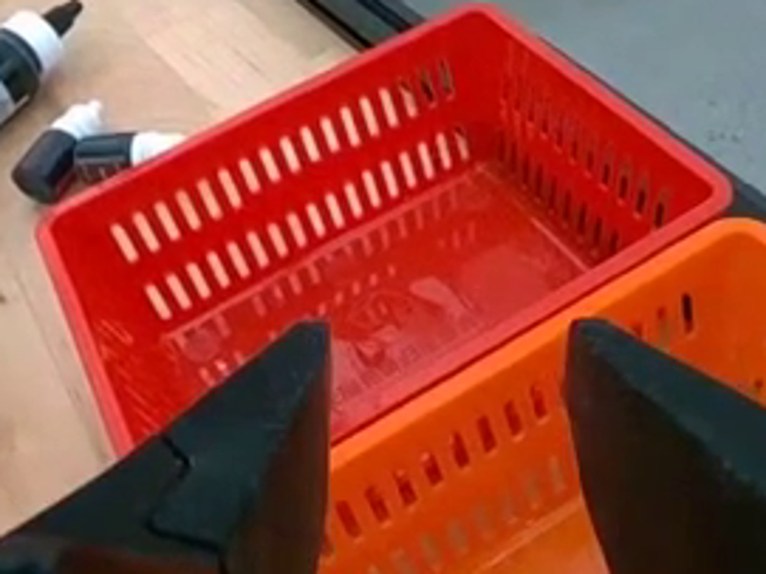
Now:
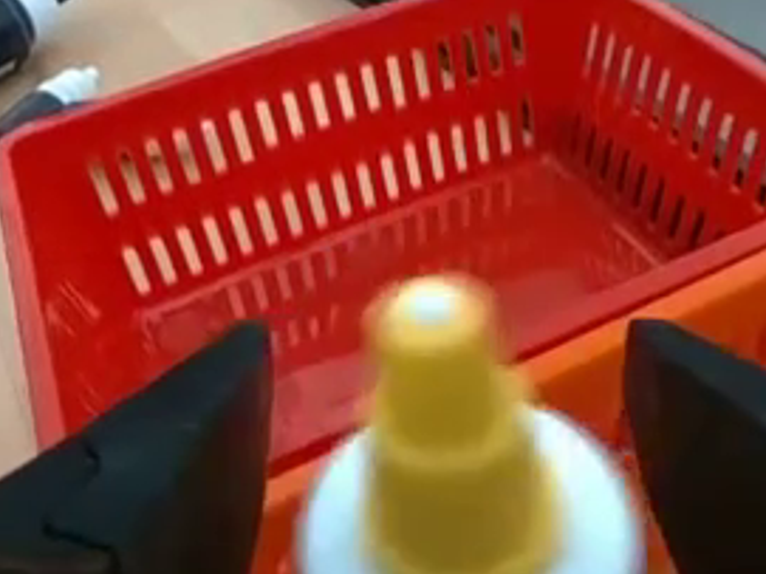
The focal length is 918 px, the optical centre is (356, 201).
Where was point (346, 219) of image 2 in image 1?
[322, 238]
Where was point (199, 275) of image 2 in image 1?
[208, 299]
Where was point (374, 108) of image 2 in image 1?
[334, 150]
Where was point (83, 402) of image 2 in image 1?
[140, 413]
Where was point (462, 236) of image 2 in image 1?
[418, 241]
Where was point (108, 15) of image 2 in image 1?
[103, 37]
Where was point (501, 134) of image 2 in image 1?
[441, 153]
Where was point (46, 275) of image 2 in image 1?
[90, 316]
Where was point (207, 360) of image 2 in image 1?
on the gripper
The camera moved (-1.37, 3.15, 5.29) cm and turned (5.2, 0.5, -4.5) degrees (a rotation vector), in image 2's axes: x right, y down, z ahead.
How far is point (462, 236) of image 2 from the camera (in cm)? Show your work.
Match in image 1: (418, 241)
Lens distortion: small
Without the rotation = (418, 241) rotated by (-5.2, -0.5, 4.5) degrees = (404, 329)
Shift in y = 329 - 236 = 93 px
Pixels from centre = 329 - 201 = 128 px
Depth = (focal length * move down - pixels from centre * move ahead) / shift = (918 * 3.15 - 128 * 5.29) / 93 = (2891.7 - 677.12) / 93 = 2214.58 / 93 = 23.8 cm
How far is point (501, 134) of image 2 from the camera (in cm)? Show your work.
Match in image 1: (441, 153)
Lens distortion: small
Without the rotation = (441, 153) rotated by (-5.2, -0.5, 4.5) degrees = (433, 243)
Shift in y = 243 - 134 = 109 px
Pixels from centre = 243 - 201 = 42 px
Depth = (focal length * move down - pixels from centre * move ahead) / shift = (918 * 3.15 - 42 * 5.29) / 109 = (2891.7 - 222.18) / 109 = 2669.52 / 109 = 24.5 cm
